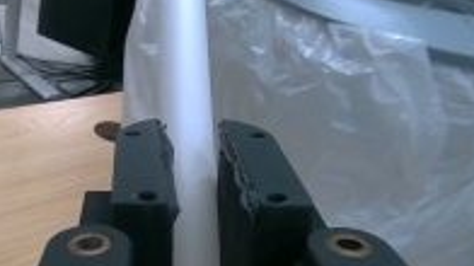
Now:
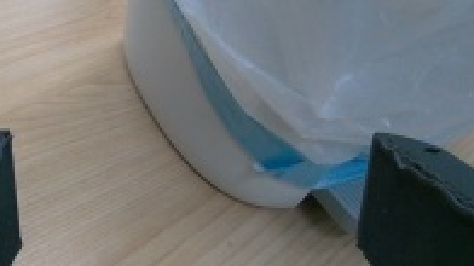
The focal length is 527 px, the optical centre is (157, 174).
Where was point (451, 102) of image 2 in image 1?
out of view
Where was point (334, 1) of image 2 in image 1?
hidden
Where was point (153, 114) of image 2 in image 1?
out of view
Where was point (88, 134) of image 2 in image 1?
out of view
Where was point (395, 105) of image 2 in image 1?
out of view
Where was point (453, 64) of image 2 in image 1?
out of view
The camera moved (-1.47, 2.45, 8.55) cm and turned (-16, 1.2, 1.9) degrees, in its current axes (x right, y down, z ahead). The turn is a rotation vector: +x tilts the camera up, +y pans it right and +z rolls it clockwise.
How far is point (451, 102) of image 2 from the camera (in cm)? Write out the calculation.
Same point in image 1: out of view, so can't triangulate
Depth ≈ 18.8 cm
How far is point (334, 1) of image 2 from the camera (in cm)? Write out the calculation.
Same point in image 1: hidden, so can't triangulate
Depth ≈ 16.3 cm
